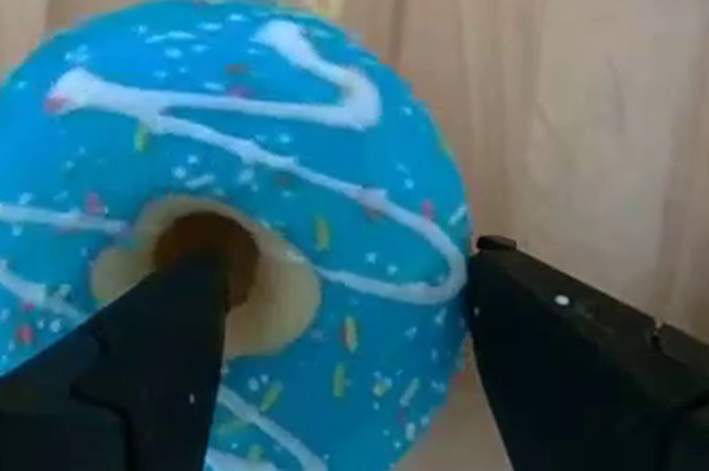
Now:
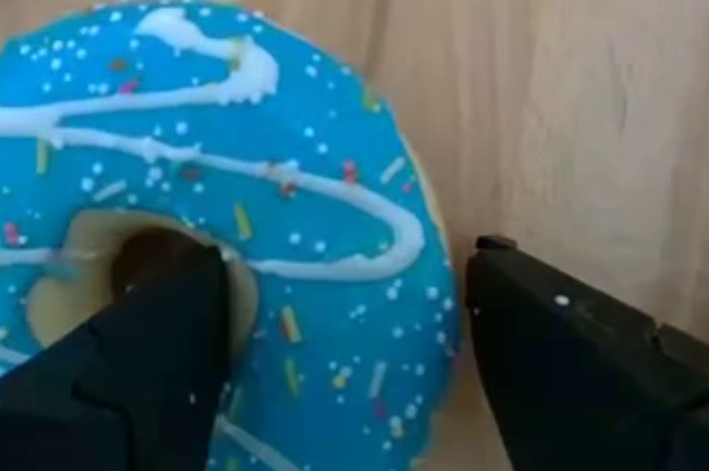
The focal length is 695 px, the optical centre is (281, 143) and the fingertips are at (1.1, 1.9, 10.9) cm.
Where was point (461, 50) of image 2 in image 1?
[471, 58]
